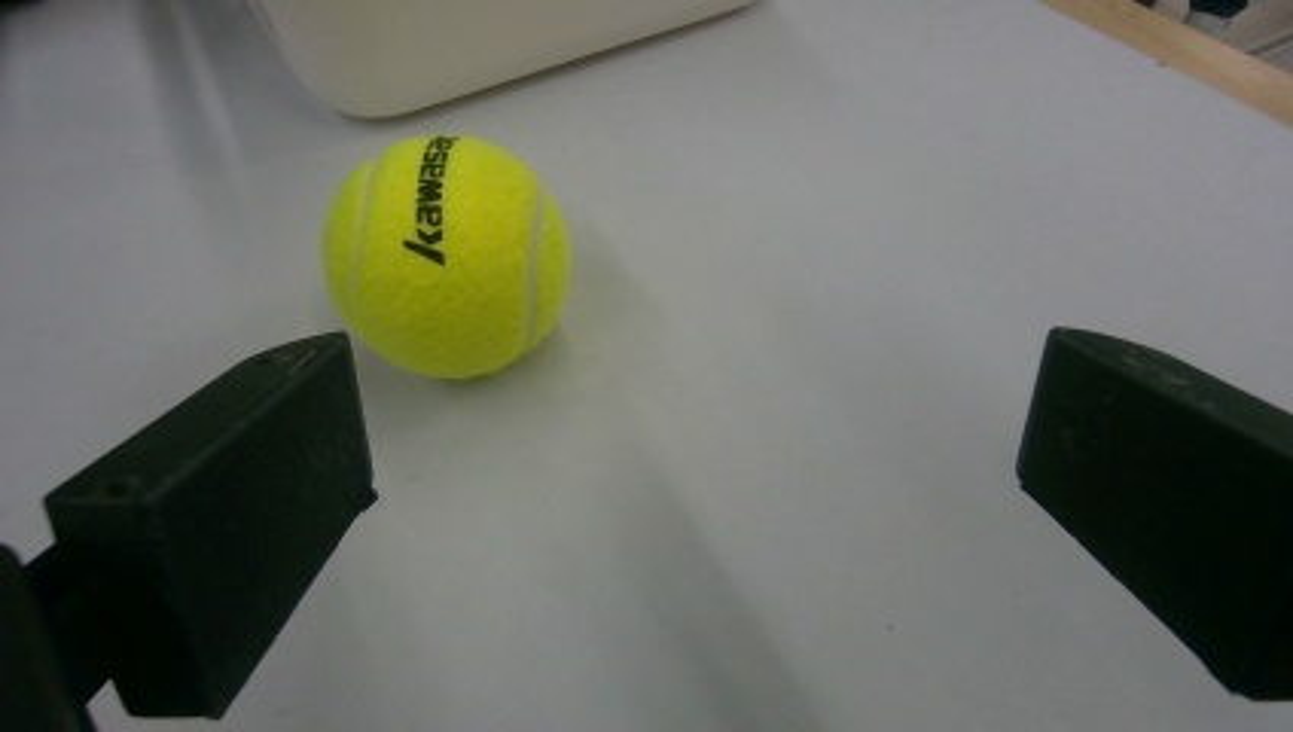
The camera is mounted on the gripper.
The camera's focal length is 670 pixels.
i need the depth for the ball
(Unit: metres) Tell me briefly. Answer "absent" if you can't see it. It's about 0.158 metres away.
